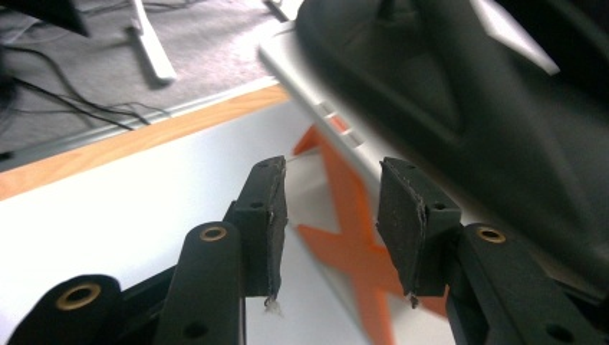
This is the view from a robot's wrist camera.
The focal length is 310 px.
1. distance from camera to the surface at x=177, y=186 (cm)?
about 34.1 cm
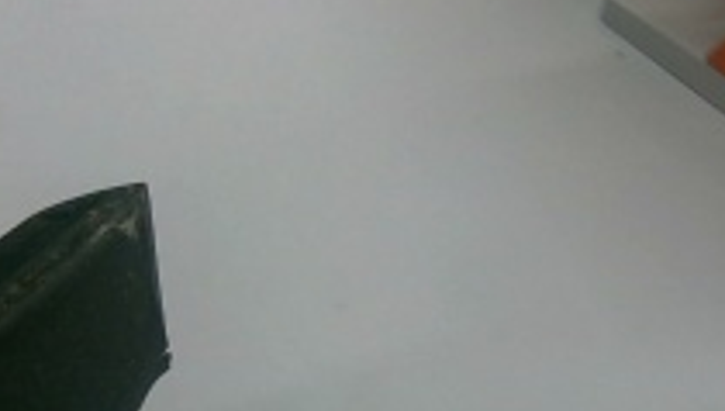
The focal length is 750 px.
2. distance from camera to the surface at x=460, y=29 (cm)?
about 31.8 cm
